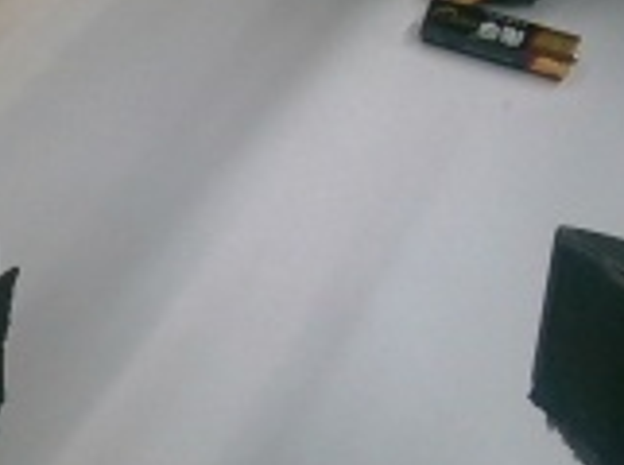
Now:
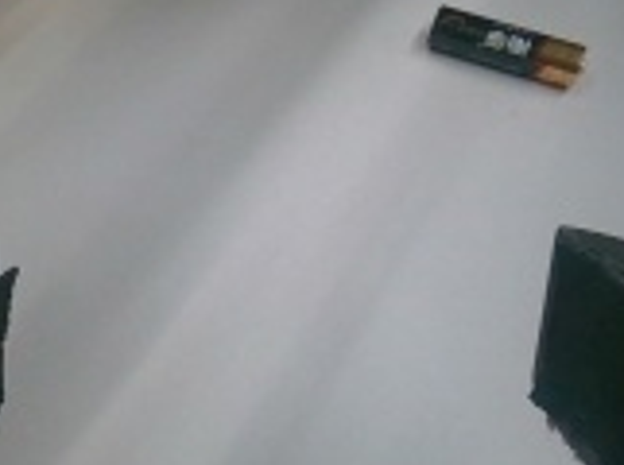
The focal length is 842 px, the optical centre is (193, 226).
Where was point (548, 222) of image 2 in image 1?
[547, 221]
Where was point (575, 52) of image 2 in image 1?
[569, 43]
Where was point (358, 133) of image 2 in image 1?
[351, 127]
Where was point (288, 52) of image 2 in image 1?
[280, 45]
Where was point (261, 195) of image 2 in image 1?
[253, 191]
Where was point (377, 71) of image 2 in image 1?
[370, 64]
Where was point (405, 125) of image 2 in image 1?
[398, 119]
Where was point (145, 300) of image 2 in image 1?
[136, 299]
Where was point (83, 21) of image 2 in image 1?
[72, 15]
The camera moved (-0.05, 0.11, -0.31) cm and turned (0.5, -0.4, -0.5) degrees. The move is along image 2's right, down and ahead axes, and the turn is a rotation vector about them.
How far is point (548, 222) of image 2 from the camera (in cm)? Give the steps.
Same point in image 1: (547, 221)
Lens distortion: small
Corrected for the turn = (547, 221) rotated by (-0.5, 0.4, 0.5) degrees = (554, 231)
Parallax in y = 231 − 222 = 9 px, too small to triangulate
Estimated depth ≈ 23.9 cm
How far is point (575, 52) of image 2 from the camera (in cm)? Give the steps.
Same point in image 1: (569, 43)
Lens distortion: small
Corrected for the turn = (569, 43) rotated by (-0.5, 0.4, 0.5) degrees = (577, 53)
Parallax in x = 577 − 575 = 2 px, too small to triangulate
Estimated depth ≈ 26.8 cm
